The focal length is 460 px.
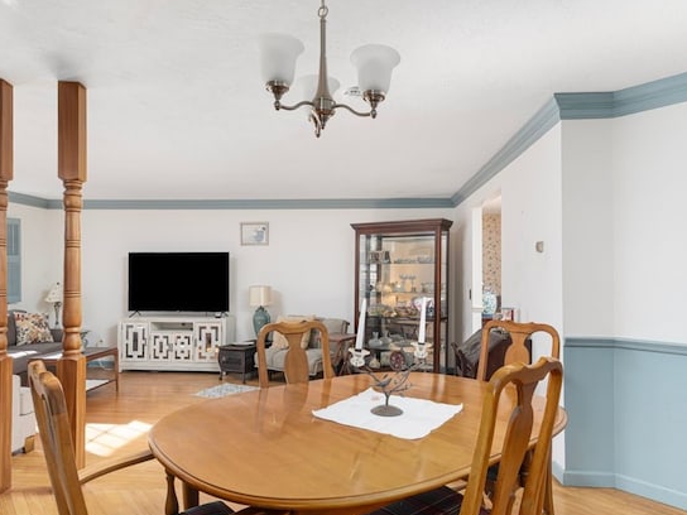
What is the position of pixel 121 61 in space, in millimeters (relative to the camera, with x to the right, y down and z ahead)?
(-1059, -938, 2177)

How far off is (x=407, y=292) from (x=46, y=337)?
4.27 metres

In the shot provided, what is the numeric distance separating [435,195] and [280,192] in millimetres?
1946

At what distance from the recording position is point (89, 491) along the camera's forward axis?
267 cm

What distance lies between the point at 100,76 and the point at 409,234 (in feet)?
12.4

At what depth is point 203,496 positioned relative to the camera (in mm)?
2636

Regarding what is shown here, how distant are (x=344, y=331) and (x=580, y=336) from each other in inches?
130

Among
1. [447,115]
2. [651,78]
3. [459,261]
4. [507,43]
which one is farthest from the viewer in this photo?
[459,261]

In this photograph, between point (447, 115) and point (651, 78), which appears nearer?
point (651, 78)

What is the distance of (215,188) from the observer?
5.44 meters

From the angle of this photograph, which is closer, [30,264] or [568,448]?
[568,448]

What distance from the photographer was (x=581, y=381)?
2.63 meters

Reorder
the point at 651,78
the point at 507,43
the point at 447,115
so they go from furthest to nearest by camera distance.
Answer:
the point at 447,115, the point at 651,78, the point at 507,43

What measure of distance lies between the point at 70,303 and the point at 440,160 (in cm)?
307

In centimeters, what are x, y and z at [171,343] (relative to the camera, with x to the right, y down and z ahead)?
(-219, 110, 580)

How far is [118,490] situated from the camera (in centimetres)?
268

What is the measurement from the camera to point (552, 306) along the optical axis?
2790mm

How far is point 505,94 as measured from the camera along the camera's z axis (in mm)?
2572

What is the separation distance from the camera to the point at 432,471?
4.02 ft

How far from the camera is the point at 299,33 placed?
1920 millimetres

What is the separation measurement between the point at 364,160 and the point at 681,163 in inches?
93.2

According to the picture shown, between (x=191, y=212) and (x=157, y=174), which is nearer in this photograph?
(x=157, y=174)

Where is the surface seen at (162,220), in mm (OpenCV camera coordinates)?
(-2471, -507, 6214)
